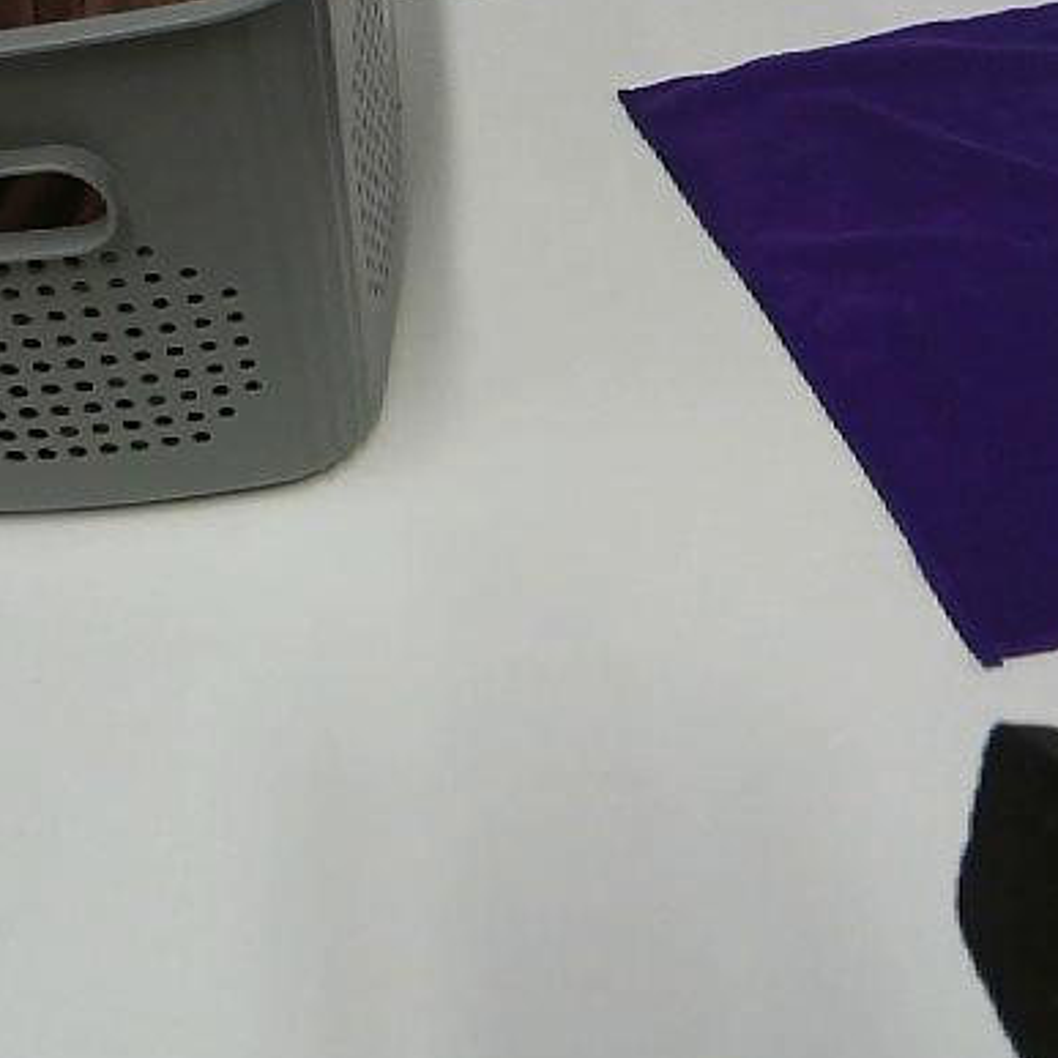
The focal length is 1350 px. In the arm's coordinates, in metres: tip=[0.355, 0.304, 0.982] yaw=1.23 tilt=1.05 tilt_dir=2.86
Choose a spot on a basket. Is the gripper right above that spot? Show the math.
Basket: at (28, 285)
Going straight down, the gripper lands: below the picture
Offset right in the picture ≈ -0.128 m
Offset up in the picture ≈ 0.238 m
Picture right, in the arm's axes = (cos(yaw), sin(yaw)) = (cos(1.23), sin(1.23)) = (0.334, 0.942)
Picture up, in the arm's axes = (-sin(yaw), cos(yaw)) = (-0.942, 0.334)
Move = offset right × picture right + offset up × picture up = -0.128 × (0.334, 0.942) + 0.238 × (-0.942, 0.334) = (-0.267, -0.041) m
New position = tip + move = (0.355, 0.304) + (-0.267, -0.041) = (0.088, 0.263) m
Distance to move = √((-0.267)² + (-0.041)²) = 0.270 m
Lined up (within 0.02 m)? 0.270 ≥ 0.02, so no
